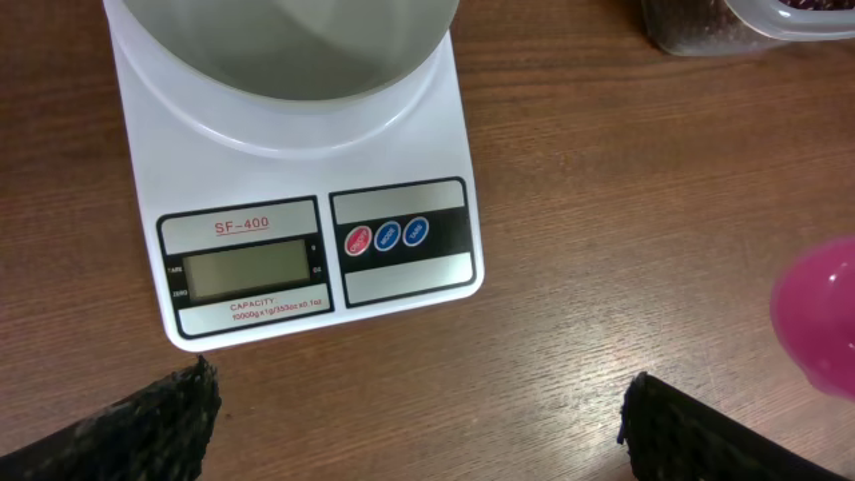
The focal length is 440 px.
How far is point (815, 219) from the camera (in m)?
0.314
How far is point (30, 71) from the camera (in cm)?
19.4
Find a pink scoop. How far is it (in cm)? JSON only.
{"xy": [815, 291], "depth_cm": 11.7}
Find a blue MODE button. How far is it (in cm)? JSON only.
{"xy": [417, 227], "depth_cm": 21.7}
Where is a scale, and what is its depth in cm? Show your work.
Pixel: (307, 195)
Endpoints: (136, 178), (463, 122)
Apparent size = √((463 - 136)² + (178 - 122)²) = 332 px
Real size ≈ 15.1 cm
Depth = focal length · real size / apparent size = 440 · 15.1 / 332 = 20.0 cm
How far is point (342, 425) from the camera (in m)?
0.221
